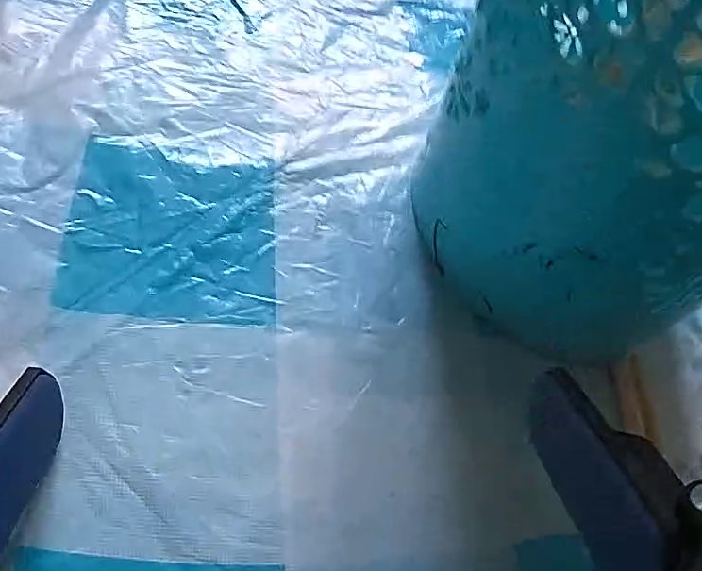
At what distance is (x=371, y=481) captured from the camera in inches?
4.98

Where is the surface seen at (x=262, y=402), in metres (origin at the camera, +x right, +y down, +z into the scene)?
(-0.019, 0.027, 0.128)

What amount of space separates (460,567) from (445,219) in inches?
3.51

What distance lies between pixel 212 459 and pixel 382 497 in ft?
0.126

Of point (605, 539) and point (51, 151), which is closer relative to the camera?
point (605, 539)

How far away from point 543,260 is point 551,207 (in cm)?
1.6

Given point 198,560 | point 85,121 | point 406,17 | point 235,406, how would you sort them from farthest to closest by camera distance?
point 406,17 > point 85,121 > point 235,406 > point 198,560

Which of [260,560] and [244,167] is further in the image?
[244,167]

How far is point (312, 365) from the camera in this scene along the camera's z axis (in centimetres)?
13.7

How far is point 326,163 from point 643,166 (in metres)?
0.098

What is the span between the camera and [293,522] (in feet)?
0.382

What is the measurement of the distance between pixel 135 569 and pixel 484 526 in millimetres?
78

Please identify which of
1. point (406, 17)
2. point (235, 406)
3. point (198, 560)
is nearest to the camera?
point (198, 560)

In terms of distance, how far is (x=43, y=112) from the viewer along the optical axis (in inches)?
5.77

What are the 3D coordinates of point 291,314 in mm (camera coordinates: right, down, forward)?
(-15, 7, 142)

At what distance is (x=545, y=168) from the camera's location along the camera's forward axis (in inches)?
4.60

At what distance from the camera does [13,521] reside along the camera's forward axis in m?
0.084

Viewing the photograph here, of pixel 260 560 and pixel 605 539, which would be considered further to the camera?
pixel 260 560

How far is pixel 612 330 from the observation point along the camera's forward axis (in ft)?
0.463

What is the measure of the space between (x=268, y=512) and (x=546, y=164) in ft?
0.306

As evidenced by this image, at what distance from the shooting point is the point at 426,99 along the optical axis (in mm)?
204

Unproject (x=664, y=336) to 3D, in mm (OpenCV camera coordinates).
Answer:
(107, 20, 178)

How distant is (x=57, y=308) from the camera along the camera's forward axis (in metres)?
0.122
